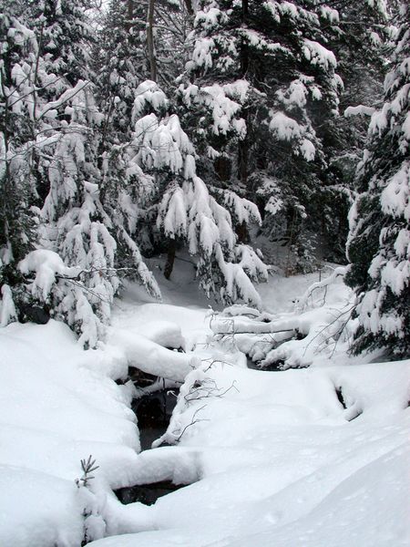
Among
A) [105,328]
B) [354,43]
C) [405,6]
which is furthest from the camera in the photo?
[354,43]

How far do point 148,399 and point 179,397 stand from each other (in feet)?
4.94

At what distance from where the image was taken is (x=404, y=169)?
702cm

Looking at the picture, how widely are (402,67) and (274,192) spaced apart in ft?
22.5

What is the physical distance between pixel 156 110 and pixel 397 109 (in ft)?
22.7

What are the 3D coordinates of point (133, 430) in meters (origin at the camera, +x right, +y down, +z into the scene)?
(-0.96, 2.10, 6.65)

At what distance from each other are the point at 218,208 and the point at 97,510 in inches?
352

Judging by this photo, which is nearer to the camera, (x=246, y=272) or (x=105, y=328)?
(x=105, y=328)

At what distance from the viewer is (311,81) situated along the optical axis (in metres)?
13.1

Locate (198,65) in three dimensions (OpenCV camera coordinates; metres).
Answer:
(-0.18, -5.37, 12.82)

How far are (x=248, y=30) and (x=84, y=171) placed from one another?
19.2ft

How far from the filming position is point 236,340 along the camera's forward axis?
1035cm

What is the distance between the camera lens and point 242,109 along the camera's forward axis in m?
13.5

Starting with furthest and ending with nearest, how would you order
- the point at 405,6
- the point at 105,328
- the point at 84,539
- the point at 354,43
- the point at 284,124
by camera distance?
1. the point at 354,43
2. the point at 284,124
3. the point at 105,328
4. the point at 405,6
5. the point at 84,539

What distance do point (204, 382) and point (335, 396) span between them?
2.02 meters

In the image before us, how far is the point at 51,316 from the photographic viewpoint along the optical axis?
865 centimetres

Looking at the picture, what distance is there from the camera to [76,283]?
8.52 meters

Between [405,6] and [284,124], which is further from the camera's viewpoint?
[284,124]

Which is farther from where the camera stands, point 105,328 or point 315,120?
point 315,120

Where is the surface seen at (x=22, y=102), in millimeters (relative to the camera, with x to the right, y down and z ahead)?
(-4122, -3855, 11219)

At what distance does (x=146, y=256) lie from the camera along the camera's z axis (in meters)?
14.7

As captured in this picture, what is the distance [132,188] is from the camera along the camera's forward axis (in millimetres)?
11680

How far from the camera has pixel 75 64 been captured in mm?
14070
